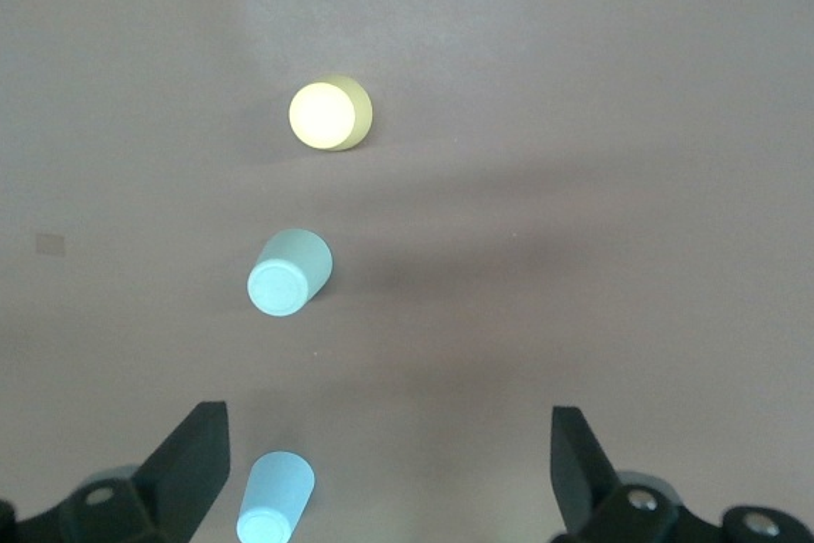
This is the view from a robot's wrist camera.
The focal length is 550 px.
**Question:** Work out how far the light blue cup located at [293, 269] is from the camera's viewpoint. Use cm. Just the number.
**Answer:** 50.0

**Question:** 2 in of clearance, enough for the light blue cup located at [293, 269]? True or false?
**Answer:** False.

